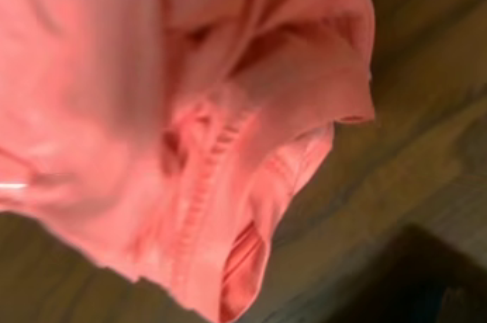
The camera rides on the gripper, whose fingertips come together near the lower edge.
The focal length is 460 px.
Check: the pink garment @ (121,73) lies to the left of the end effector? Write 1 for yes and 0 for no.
1
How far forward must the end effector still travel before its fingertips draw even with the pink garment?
Approximately 3 inches.
